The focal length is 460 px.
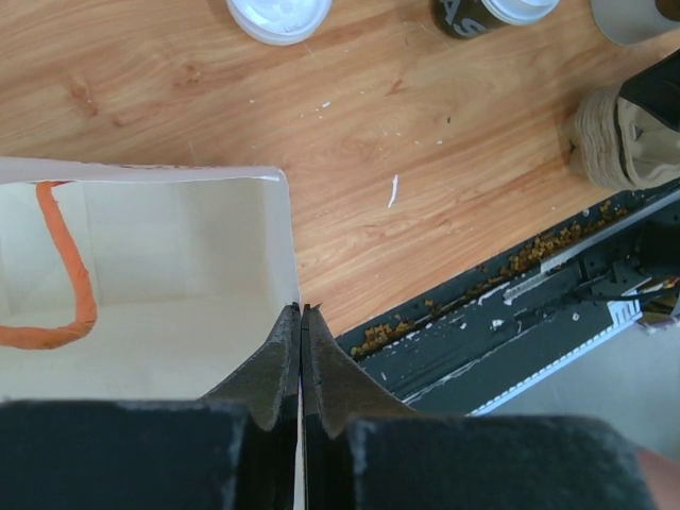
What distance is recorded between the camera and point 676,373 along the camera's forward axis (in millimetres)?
632

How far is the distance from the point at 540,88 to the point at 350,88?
224mm

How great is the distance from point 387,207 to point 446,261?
91 mm

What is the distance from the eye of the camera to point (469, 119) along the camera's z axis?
1.606ft

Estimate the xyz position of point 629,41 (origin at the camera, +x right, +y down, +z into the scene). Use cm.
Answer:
(32.5, -24.0, 54.1)

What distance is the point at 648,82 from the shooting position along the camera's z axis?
0.370 metres

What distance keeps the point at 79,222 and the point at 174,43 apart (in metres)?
0.171

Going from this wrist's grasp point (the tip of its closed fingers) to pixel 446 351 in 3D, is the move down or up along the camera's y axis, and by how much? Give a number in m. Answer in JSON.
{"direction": "down", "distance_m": 0.085}

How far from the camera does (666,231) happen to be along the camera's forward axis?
552mm

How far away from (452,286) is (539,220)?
0.421ft

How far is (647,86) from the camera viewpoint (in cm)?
37.2

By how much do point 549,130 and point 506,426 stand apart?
1.842 feet

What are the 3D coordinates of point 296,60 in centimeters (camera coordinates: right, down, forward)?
(-4.0, -17.9, 42.0)

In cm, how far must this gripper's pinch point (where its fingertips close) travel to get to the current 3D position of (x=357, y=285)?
31.4

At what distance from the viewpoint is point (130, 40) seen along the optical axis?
368mm

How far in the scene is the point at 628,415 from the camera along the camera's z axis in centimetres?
60.9

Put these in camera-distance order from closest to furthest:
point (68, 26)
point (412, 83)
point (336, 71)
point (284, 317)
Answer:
point (284, 317)
point (68, 26)
point (336, 71)
point (412, 83)

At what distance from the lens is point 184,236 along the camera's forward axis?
367 millimetres

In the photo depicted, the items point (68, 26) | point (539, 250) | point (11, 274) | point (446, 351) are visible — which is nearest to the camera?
point (11, 274)

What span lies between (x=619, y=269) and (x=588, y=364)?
121 mm

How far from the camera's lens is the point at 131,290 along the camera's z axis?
1.165 feet

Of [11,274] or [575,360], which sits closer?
[11,274]

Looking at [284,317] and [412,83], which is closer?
[284,317]

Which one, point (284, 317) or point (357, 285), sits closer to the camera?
point (284, 317)

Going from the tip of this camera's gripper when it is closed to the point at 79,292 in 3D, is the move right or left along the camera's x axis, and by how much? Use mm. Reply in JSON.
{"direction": "left", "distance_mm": 189}

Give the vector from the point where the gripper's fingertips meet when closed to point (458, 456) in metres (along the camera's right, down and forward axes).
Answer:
(0.021, -0.005, -0.116)

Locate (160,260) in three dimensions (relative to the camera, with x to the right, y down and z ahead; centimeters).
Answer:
(-14.5, 0.5, 36.2)
